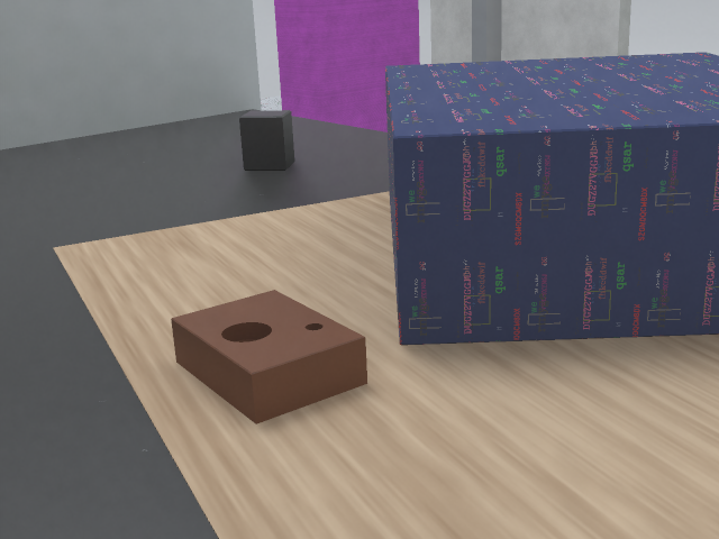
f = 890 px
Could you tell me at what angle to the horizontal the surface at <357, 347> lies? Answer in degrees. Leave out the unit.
90
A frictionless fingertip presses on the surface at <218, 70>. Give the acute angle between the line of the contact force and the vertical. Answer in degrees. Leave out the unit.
90
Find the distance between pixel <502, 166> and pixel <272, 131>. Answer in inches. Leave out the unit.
15.7
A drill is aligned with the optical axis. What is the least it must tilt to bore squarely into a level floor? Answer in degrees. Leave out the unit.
71
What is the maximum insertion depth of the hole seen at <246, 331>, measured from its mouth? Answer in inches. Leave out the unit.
0.3
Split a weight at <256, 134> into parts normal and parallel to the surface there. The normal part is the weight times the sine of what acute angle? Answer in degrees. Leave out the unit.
0
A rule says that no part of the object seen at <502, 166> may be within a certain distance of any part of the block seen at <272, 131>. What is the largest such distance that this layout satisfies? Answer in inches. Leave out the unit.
5.5
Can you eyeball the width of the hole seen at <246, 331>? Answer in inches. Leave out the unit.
0.8
